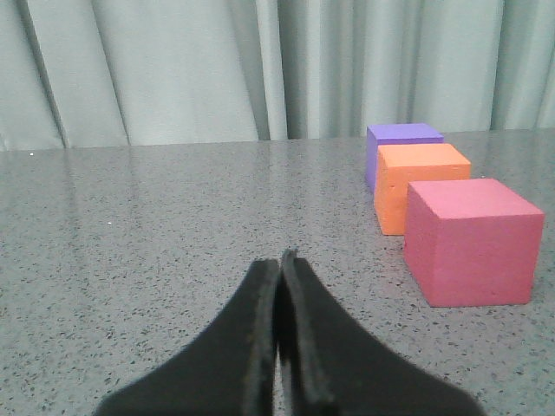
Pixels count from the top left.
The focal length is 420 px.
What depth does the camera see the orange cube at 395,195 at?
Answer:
0.331 m
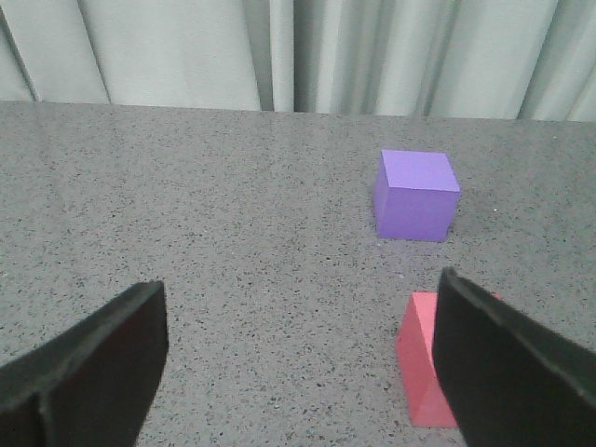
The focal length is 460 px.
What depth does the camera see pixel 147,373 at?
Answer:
0.095 m
